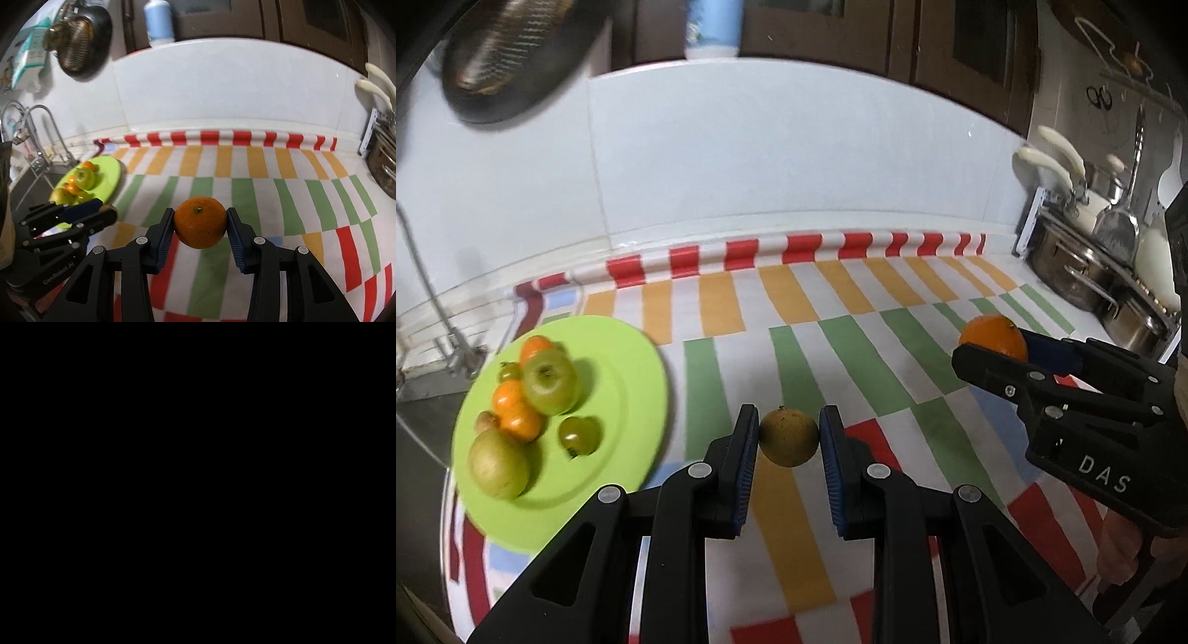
Query: How much farther from the camera is the green plate at (634, 377) than the green apple at (551, 385)? Reply in plain English.
Result: From the viewpoint, the green plate at (634, 377) is farther than the green apple at (551, 385) by approximately 4.7 cm.
Query: camera to the dull brownish-green fruit at (790, 436) distance pls
Reply in plain English.
Result: Seen from the camera, the dull brownish-green fruit at (790, 436) lies at a depth of 11.4 cm.
Query: depth from camera for point (957, 369)
Reply in plain English.
Result: From the lens, point (957, 369) is about 13.1 cm away.
